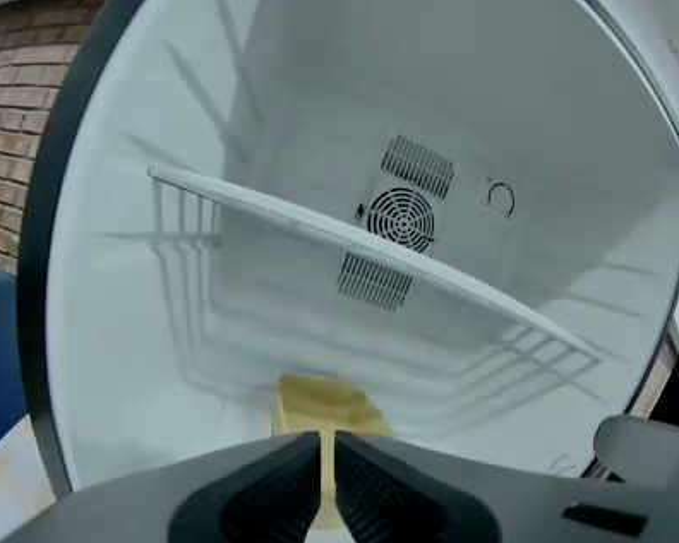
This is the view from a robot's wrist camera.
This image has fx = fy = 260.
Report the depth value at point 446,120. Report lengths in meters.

Looks like 0.278 m.

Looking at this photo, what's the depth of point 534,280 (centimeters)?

About 29.3 cm from the camera.

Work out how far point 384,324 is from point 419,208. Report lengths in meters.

About 0.153 m.

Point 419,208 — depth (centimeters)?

That's 30.6 cm.

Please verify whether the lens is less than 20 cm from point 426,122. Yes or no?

No.

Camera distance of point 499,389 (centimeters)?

Depth: 27.8 cm.

